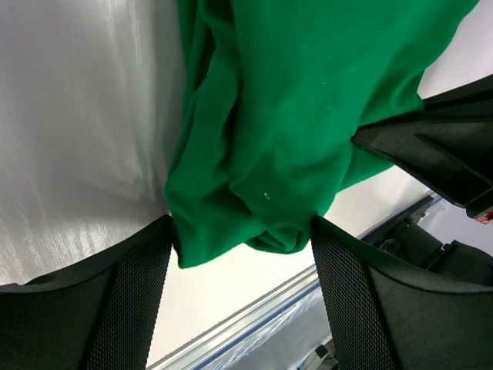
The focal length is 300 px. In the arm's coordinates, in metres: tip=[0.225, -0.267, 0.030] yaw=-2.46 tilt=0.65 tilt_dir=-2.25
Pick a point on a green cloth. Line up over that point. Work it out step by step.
Green cloth: at (286, 75)
Where the gripper would land: (240, 223)
Gap right in the image ≈ 0.008 m
Gap up in the image ≈ 0.077 m
Image right, in the arm's axes = (cos(yaw), sin(yaw)) = (cos(-2.46), sin(-2.46)) = (-0.777, -0.630)
Image up, in the arm's axes = (-sin(yaw), cos(yaw)) = (0.630, -0.777)
Move = gap right × image right + gap up × image up = 0.008 × (-0.777, -0.630) + 0.077 × (0.630, -0.777) = (0.042, -0.065) m
Goal = tip + move = (0.225, -0.267) + (0.042, -0.065) = (0.267, -0.332) m
Length of the move = √(0.042² + (-0.065)²) = 0.077 m
Lined up before the move (within 0.02 m)? 0.077 ≥ 0.02, so no
